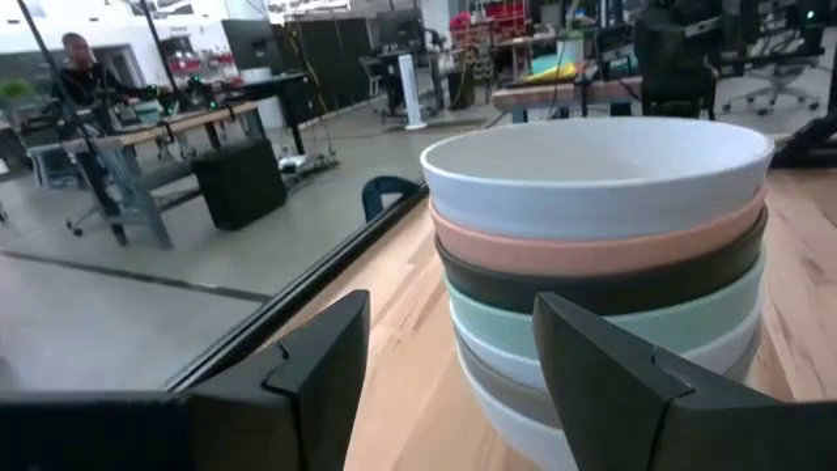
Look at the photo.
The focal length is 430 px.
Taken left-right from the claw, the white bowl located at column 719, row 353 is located 11.1 centimeters right.
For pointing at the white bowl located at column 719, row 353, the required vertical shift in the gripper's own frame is down.
